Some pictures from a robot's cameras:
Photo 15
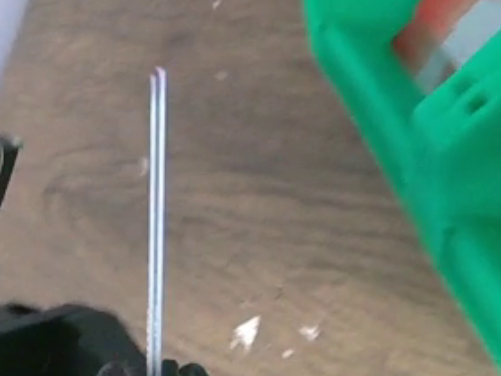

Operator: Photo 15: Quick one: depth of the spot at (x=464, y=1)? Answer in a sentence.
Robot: I'd say 30.7 centimetres.
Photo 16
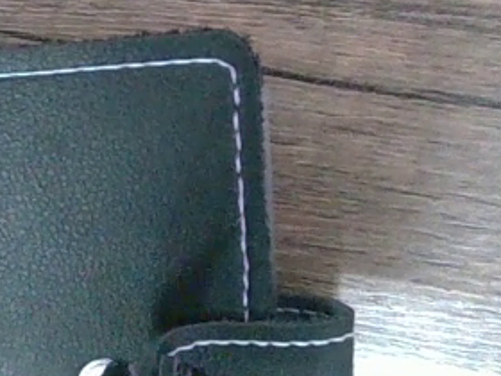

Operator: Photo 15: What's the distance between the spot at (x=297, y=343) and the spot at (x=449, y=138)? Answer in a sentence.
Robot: That's roughly 16.2 centimetres.
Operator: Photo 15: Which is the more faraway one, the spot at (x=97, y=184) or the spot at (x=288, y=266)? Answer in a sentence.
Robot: The spot at (x=97, y=184) is the more distant one.
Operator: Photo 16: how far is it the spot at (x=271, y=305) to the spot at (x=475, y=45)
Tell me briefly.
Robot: About 4.7 centimetres, straight-line.
